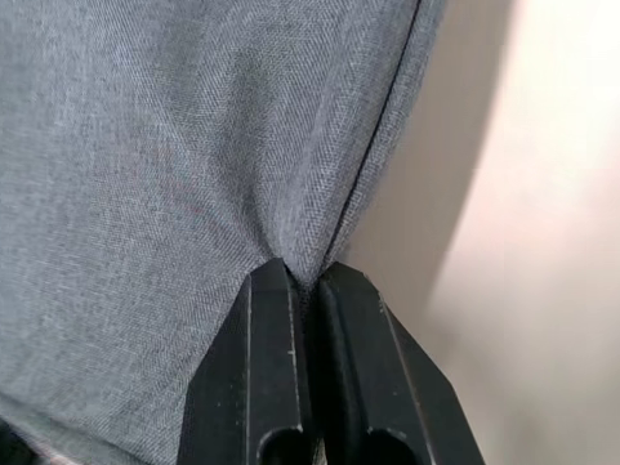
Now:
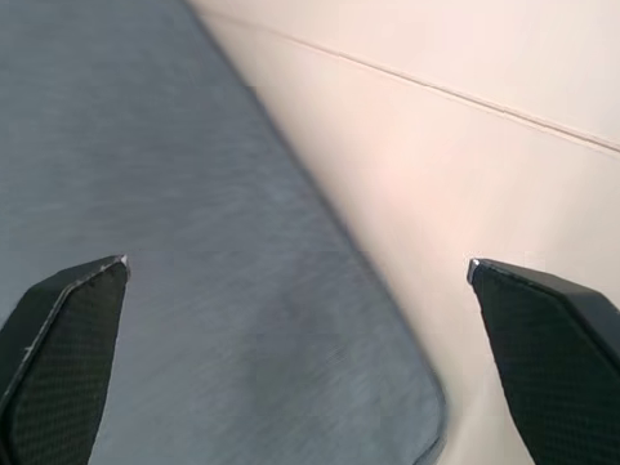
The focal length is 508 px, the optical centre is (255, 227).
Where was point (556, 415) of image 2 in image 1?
on the gripper
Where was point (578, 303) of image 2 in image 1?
on the gripper
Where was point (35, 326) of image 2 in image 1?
on the gripper
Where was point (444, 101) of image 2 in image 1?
out of view
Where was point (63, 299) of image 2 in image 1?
on the gripper
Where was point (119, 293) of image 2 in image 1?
on the gripper
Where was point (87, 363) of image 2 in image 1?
on the gripper
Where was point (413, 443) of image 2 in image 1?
out of view
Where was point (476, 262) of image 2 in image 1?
on the gripper
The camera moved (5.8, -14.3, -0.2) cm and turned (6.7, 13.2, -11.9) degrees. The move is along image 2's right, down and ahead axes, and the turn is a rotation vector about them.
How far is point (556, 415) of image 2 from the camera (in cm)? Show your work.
In image 1: it moves with the camera, so can't triangulate
Depth: about 7.4 cm
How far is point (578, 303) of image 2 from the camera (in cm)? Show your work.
In image 1: it moves with the camera, so can't triangulate
Depth: about 7.2 cm
